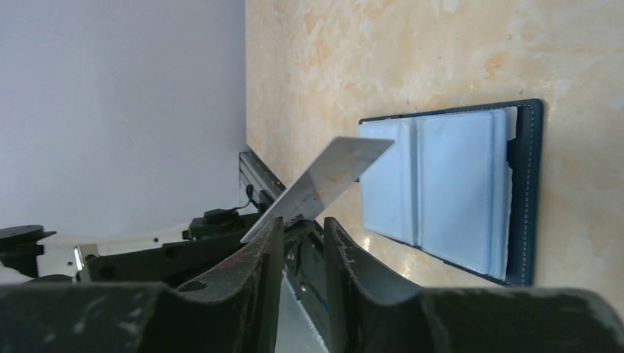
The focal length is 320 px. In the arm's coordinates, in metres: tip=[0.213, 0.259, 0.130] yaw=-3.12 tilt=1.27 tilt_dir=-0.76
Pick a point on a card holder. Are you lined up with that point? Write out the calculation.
Card holder: pixel (410, 207)
Going straight down, the gripper lands at: (467, 204)
Gap right in the picture ~ -0.051 m
Gap up in the picture ~ -0.013 m
Picture right, in the arm's axes = (cos(yaw), sin(yaw)) = (cos(-3.12), sin(-3.12)) = (-1.000, -0.022)
Picture up, in the arm's axes = (-sin(yaw), cos(yaw)) = (0.022, -1.000)
Move = gap right * picture right + gap up * picture up = -0.051 * (-1.000, -0.022) + (-0.013) * (0.022, -1.000) = (0.051, 0.014) m
Goal = tip + move = (0.213, 0.259) + (0.051, 0.014) = (0.264, 0.273) m
Length of the move = sqrt(0.051**2 + 0.014**2) = 0.053 m
Lined up (within 0.02 m)? 0.053 >= 0.02, so no
